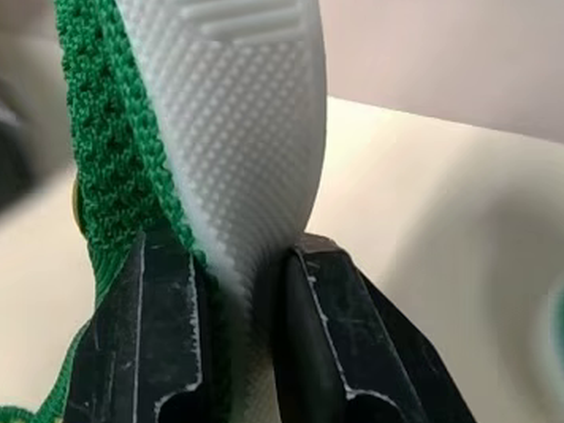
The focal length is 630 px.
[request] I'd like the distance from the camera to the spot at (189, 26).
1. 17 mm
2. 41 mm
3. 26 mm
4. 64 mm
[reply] 4.
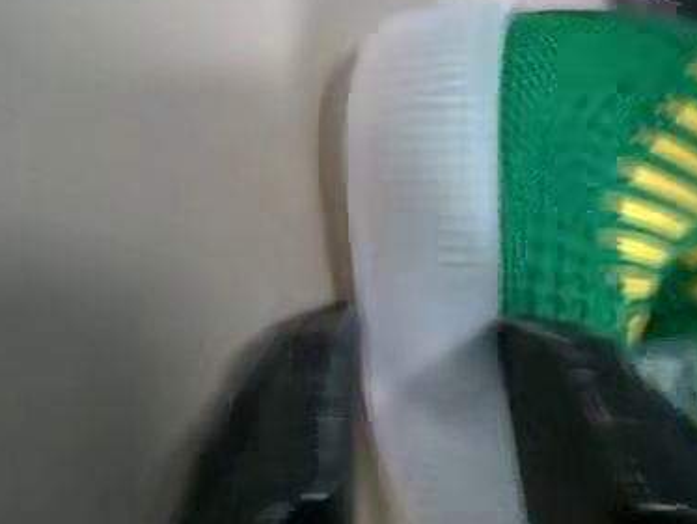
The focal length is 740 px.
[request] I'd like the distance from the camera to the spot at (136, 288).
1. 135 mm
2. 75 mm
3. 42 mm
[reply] 2.
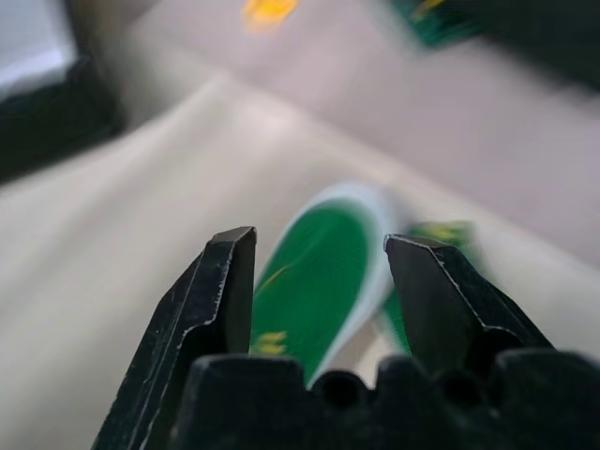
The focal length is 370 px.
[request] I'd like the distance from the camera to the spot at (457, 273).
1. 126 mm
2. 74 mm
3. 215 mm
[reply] 2.
